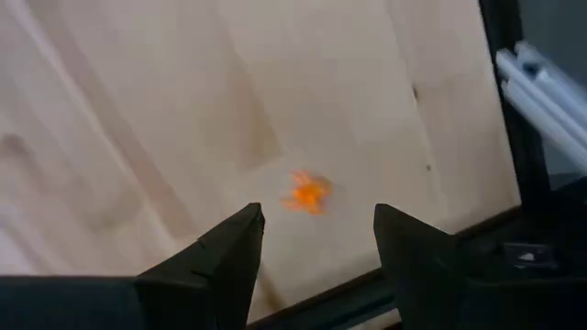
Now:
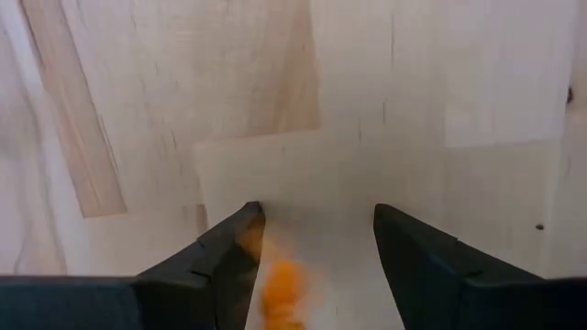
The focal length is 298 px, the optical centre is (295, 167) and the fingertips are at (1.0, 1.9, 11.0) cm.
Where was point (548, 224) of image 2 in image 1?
[432, 165]
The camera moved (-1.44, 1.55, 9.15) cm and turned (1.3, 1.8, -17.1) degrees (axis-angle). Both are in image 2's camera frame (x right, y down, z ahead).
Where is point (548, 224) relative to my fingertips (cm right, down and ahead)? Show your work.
In image 1: (432, 165)
Lens distortion: small
Without the rotation = (432, 165) rotated by (-1.3, -1.8, 17.1) degrees = (415, 210)
Disparity in x = 415 - 548 = -133 px
Pixels from centre = 415 - 295 = 120 px
Depth = (focal length * move right - pixels from centre * move ahead) / disparity = (298 * (-1.44) - 120 * 9.15) / (-133) = (-429.12 - 1098) / (-133) = -1527.12 / (-133) = 11.5 cm
Right of the camera = (x - centre x) * depth / focal length = (548 - 295) * 11.5 / 298 = 9.8 cm
Down from the camera = (y - centre y) * depth / focal length = (224 - 167) * 11.5 / 298 = 2.2 cm
From the fingertips = (right, down, depth) - fingertips = (9.8, 2.2, 11.5) - (1.0, 1.9, 11.0) = (8.8, 0.3, 0.5) cm
Is that point where the fingertips would close? no
